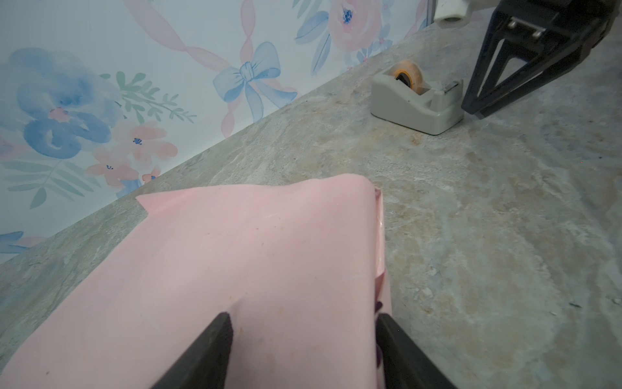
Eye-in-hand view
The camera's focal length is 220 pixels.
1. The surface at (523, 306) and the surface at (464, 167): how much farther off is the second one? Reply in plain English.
The surface at (464, 167) is 8.6 cm farther back.
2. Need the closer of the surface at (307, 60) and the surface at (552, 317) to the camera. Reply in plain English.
the surface at (552, 317)
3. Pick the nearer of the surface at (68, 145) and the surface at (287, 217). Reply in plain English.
The surface at (287, 217), by the look of it.
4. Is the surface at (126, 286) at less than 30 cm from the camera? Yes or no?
yes
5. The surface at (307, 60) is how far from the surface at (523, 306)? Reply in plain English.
Approximately 51.4 cm.
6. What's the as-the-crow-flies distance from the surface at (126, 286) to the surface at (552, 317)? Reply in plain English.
Straight line: 26.0 cm.
